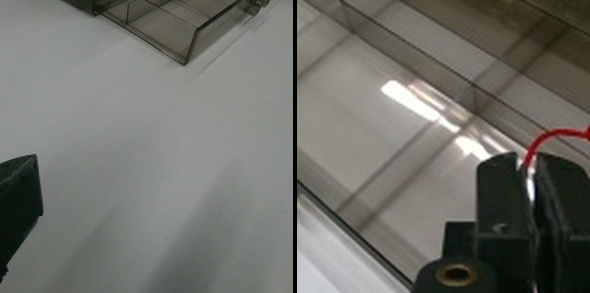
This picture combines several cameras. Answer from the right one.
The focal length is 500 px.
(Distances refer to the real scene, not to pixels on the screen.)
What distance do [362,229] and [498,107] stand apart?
68 mm

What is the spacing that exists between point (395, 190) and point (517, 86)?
63 mm

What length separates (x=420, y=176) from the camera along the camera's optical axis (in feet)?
0.585

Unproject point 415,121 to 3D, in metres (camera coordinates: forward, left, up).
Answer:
(0.192, 0.010, 0.010)

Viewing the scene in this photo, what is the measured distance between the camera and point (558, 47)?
0.202 metres

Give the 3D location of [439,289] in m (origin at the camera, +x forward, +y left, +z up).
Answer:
(0.065, 0.000, -0.019)

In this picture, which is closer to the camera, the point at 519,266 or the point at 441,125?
the point at 519,266

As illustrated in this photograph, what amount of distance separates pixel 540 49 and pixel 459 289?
0.151 m

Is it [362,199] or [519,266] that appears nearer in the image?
[519,266]

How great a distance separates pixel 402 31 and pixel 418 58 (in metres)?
0.020

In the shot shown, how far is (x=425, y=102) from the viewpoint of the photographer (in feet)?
0.645

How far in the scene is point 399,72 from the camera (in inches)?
8.14

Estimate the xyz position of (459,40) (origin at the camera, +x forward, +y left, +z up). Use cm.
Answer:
(21.3, -0.7, 4.5)

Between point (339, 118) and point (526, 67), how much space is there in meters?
0.076

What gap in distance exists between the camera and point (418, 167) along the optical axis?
0.181 meters

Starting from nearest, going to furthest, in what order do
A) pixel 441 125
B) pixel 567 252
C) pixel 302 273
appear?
pixel 567 252
pixel 302 273
pixel 441 125

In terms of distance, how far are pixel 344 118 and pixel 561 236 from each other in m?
0.136

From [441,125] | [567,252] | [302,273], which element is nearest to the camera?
[567,252]

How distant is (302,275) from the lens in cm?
16.3

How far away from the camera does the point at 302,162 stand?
0.616 feet

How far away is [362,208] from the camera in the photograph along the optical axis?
17.4 cm

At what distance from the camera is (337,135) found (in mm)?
193

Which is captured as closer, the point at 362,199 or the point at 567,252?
the point at 567,252
